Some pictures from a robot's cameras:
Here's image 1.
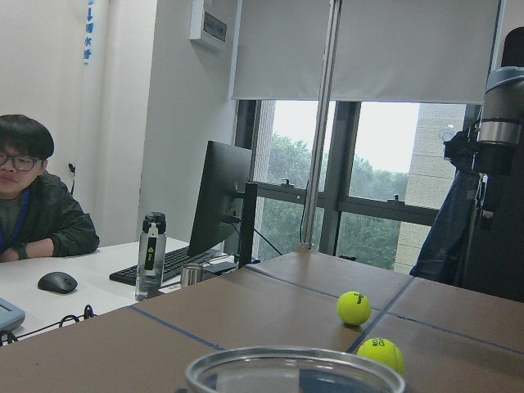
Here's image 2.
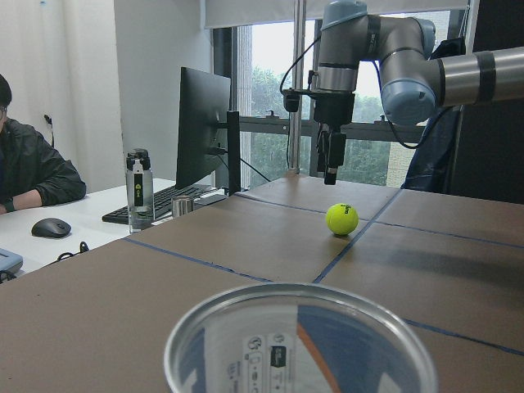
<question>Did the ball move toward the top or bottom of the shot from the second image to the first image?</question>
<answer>bottom</answer>
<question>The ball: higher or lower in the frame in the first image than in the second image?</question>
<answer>lower</answer>
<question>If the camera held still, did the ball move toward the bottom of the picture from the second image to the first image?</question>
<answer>yes</answer>
